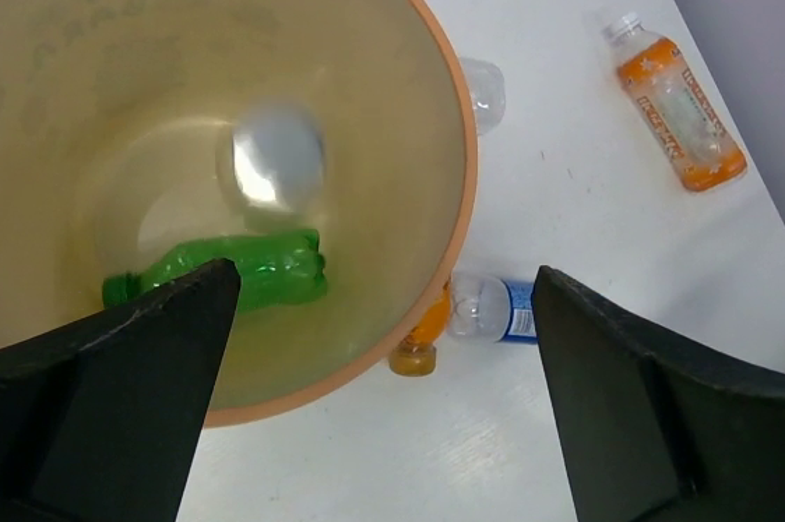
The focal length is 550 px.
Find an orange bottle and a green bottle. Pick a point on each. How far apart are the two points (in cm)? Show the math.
Orange bottle: pixel (654, 74), depth: about 57.7 cm
Green bottle: pixel (280, 284), depth: about 35.4 cm
Offset in the image plane: about 39.4 cm
Depth offset = 57.7 - 35.4 = 22.3 cm
Total distance = sqrt(offset in the image plane^2 + depth offset^2) = sqrt(39.4^2 + 22.3^2) = 45.3 cm
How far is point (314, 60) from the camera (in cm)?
34.2
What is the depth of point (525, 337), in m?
0.479
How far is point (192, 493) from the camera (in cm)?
41.2
